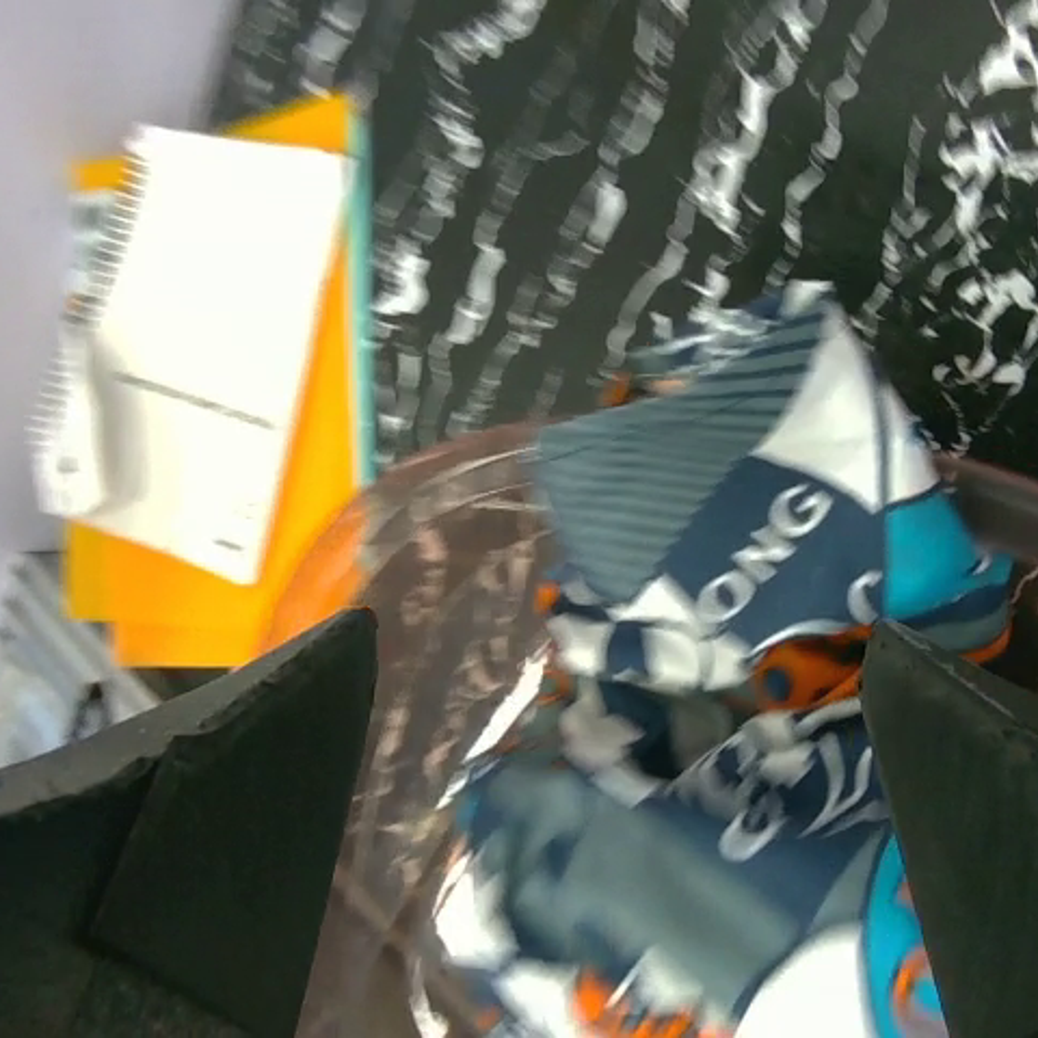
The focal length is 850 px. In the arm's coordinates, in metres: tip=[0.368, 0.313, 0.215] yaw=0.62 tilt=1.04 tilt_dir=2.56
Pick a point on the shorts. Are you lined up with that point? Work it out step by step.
Shorts: pixel (764, 543)
Where the gripper would land if lowered straight down: (791, 617)
Error right in the picture: about -0.005 m
Error up in the picture: about 0.020 m
Picture right, in the arm's axes = (cos(yaw), sin(yaw)) = (cos(0.62), sin(0.62)) = (0.814, 0.581)
Picture up, in the arm's axes = (-sin(yaw), cos(yaw)) = (-0.581, 0.814)
Move = error right * picture right + error up * picture up = -0.005 * (0.814, 0.581) + 0.020 * (-0.581, 0.814) = (-0.016, 0.013) m
New position = tip + move = (0.368, 0.313) + (-0.016, 0.013) = (0.352, 0.326) m
Length of the move = sqrt((-0.016)^2 + 0.013^2) = 0.021 m
Lined up (within 0.02 m)? 0.021 >= 0.02, so no
